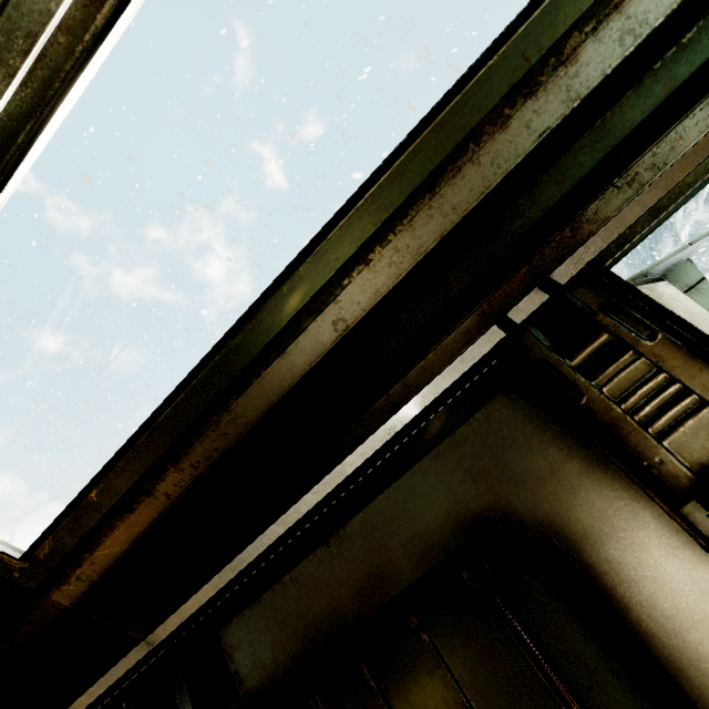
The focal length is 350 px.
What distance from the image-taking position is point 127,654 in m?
1.36

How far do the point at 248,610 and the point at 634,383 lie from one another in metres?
1.38

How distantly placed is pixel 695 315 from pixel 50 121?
194 centimetres

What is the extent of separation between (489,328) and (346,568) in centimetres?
87

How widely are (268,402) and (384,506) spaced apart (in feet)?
1.61

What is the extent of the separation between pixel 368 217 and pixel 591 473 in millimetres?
865

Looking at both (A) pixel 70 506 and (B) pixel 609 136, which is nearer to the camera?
(B) pixel 609 136

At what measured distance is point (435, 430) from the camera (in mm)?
1099

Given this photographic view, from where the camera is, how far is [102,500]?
1.12 m

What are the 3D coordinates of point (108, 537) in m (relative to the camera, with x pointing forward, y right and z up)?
(1.17, -0.81, -0.60)

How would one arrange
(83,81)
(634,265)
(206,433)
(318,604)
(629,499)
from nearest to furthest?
(83,81) < (629,499) < (206,433) < (318,604) < (634,265)

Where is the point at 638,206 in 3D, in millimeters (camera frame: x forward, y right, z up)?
(947, 759, 395)

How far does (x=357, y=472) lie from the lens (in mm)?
1162

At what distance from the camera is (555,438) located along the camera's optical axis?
0.96 metres

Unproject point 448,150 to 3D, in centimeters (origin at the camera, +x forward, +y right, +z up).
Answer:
(86, 23, 50)

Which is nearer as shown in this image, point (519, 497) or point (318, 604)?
point (519, 497)

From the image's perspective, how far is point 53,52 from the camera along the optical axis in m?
0.74

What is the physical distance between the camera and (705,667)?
0.75 m

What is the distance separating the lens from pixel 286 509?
46.8 inches

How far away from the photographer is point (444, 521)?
1.03 meters

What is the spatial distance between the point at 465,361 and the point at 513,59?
74cm

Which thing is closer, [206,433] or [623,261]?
[206,433]

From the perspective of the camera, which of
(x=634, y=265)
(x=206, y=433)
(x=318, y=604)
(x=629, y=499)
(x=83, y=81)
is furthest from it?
(x=634, y=265)
